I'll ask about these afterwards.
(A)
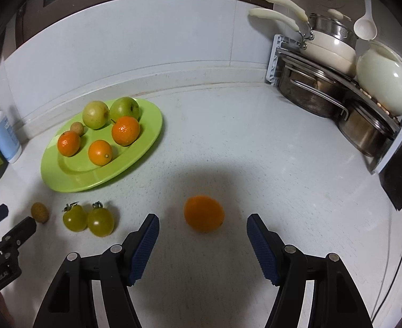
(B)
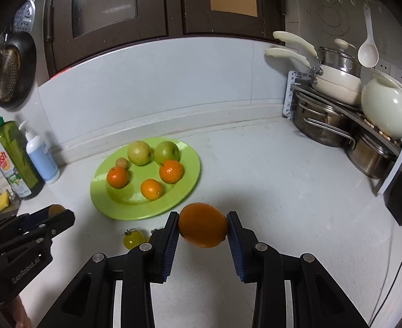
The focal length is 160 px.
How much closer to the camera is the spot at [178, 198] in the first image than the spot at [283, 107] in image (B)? 31.2 cm
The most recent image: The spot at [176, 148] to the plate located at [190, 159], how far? Approximately 3.3 cm
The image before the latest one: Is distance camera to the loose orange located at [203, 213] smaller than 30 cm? Yes
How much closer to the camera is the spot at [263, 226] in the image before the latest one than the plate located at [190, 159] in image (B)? 22.1 cm
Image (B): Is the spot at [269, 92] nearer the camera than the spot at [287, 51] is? No
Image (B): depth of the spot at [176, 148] Approximately 30.5 cm
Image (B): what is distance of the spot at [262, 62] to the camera Approximately 38.4 cm
